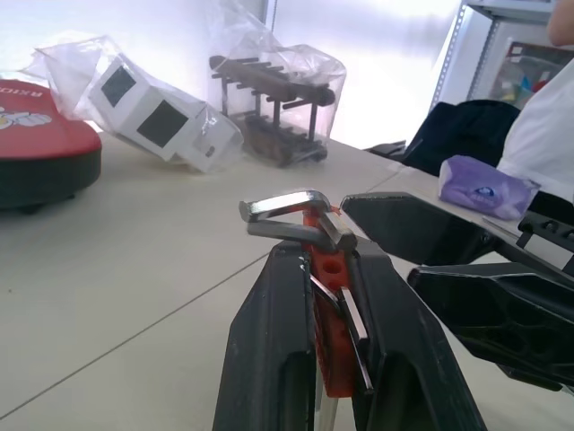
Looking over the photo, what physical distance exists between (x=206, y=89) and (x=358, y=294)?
0.620m

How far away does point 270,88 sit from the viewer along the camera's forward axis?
21.48 inches

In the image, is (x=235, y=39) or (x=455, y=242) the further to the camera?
(x=235, y=39)

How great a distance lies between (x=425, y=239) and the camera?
15.7 centimetres

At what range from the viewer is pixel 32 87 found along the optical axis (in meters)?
0.422

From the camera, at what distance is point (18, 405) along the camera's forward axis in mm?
189

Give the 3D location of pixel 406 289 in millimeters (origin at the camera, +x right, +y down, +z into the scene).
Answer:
(24, 15, 72)

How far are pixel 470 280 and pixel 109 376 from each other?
213 millimetres

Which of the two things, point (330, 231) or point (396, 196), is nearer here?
point (330, 231)

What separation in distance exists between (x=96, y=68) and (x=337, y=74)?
32.3cm

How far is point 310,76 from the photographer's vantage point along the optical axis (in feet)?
1.724

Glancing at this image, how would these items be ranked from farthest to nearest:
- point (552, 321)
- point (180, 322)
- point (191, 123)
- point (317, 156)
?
point (317, 156) > point (191, 123) > point (180, 322) > point (552, 321)

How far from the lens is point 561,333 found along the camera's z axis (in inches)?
3.33

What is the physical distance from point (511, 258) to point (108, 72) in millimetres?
447

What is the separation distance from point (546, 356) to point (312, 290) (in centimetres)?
6.2

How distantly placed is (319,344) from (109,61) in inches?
18.16

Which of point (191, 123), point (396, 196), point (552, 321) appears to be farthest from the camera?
point (191, 123)

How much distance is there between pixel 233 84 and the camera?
0.583m

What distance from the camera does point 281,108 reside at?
550 millimetres

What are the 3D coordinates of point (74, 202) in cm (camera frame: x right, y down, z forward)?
(-23.6, -1.6, 38.9)

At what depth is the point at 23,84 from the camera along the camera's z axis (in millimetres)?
423

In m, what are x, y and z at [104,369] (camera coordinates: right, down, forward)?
(-0.112, 0.094, 0.215)

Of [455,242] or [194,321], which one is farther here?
[194,321]
